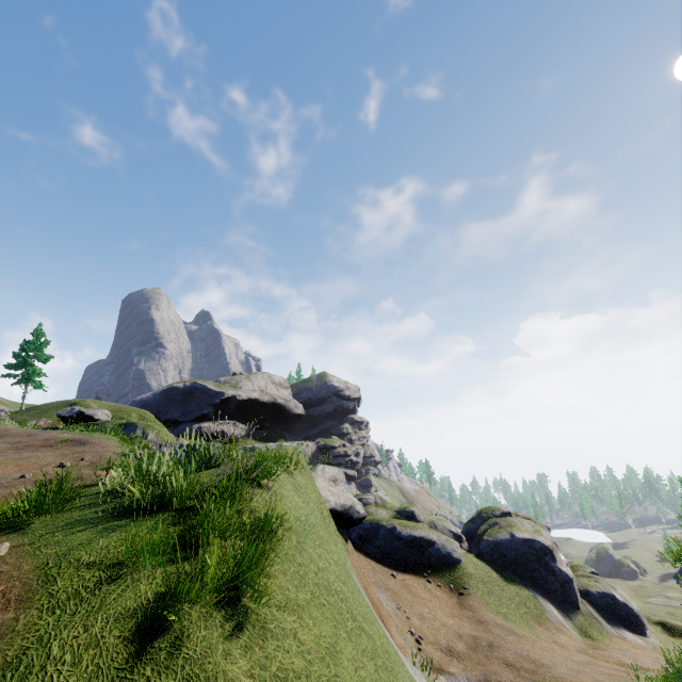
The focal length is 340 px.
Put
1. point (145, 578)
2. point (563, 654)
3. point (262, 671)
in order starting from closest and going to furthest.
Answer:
1. point (262, 671)
2. point (145, 578)
3. point (563, 654)

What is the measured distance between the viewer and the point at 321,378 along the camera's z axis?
242ft

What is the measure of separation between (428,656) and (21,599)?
592 inches

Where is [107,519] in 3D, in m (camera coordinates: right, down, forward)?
(-3.63, 2.77, 5.29)

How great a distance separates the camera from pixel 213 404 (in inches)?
1950

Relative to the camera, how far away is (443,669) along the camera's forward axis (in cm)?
1267

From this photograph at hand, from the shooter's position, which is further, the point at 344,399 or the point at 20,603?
the point at 344,399

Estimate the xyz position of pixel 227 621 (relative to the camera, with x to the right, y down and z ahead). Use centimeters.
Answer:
(-134, 332, 403)

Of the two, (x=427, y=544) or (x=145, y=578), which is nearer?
(x=145, y=578)

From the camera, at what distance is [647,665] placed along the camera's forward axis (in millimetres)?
15742

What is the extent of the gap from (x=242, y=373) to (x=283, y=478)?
2231 inches

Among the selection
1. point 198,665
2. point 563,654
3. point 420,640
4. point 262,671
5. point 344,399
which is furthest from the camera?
point 344,399

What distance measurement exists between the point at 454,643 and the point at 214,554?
15.0 m

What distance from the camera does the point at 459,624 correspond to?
51.7 ft

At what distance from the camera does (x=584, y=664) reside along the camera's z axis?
45.7ft

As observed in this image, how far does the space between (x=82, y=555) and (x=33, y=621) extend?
0.93 m

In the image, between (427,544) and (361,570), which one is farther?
(427,544)

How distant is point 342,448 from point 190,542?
6348cm

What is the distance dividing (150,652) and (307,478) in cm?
869

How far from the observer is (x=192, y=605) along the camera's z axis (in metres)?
4.00

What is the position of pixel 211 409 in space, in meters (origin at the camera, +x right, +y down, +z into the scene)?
(-18.76, 9.96, 49.41)

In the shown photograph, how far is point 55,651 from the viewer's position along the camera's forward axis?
10.1ft

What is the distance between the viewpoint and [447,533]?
22.8 meters
